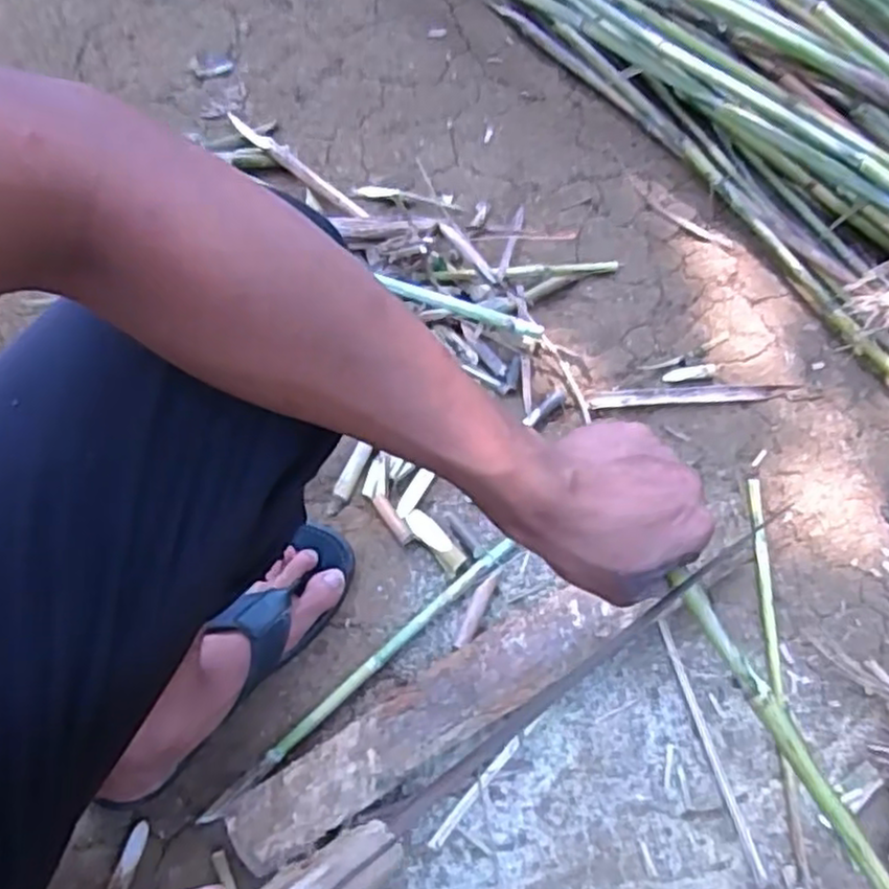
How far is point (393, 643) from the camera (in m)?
0.672
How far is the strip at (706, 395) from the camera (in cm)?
78.3
